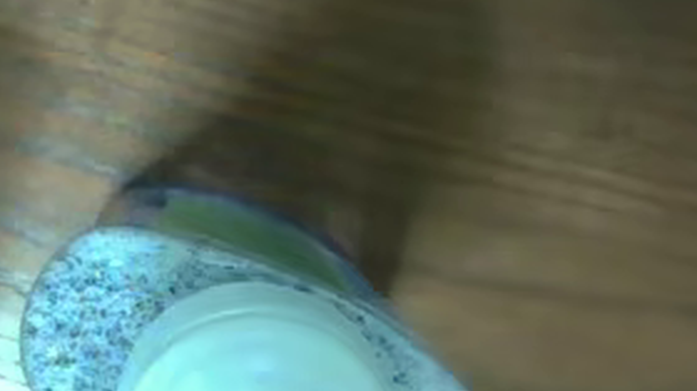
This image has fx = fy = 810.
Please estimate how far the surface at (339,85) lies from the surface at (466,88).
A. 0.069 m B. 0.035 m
B. 0.035 m
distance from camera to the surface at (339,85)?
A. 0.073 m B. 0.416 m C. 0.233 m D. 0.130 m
C. 0.233 m
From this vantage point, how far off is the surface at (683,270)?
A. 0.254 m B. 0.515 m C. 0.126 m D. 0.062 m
A. 0.254 m
